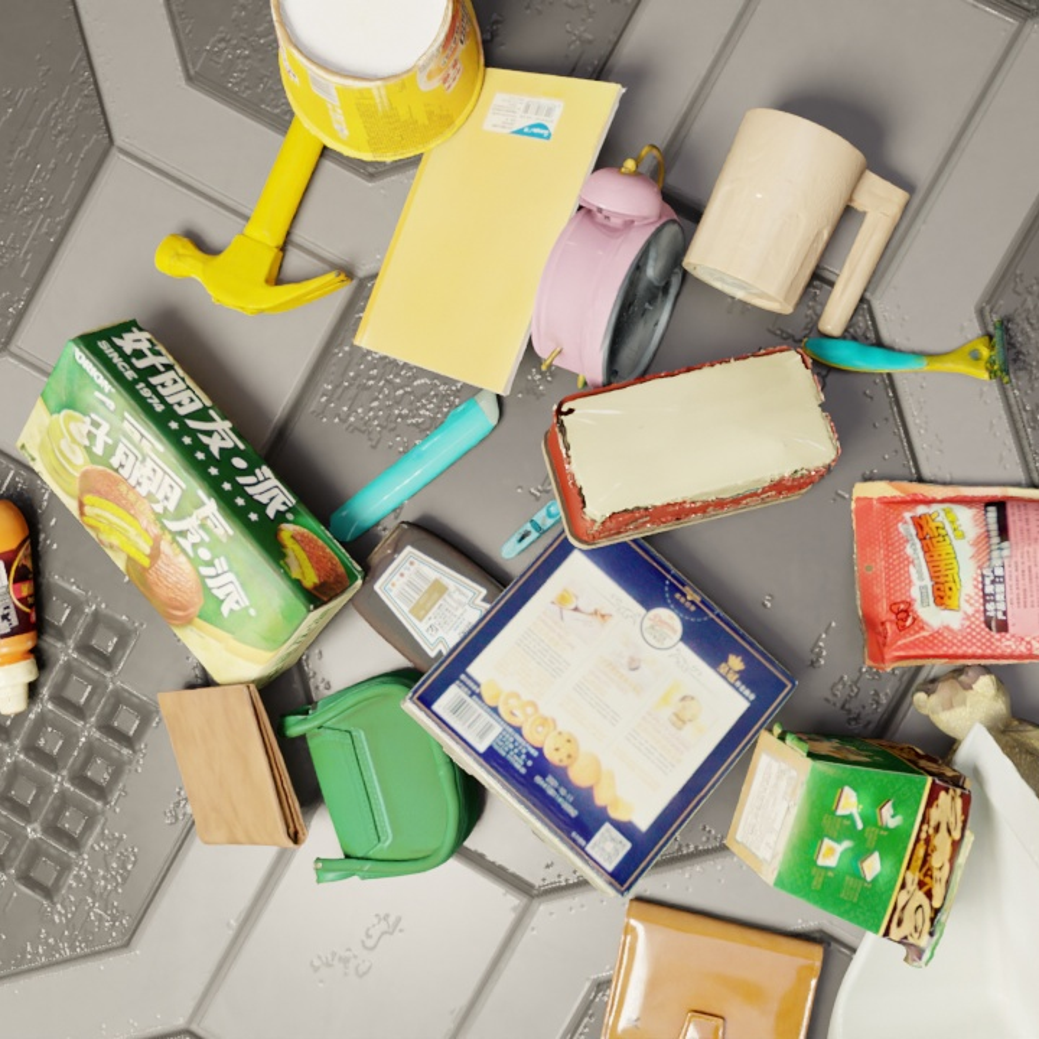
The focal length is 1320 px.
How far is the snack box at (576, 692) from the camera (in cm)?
83.9
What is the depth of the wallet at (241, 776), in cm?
88.5
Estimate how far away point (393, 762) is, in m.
0.846
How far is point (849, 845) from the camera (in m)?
0.751
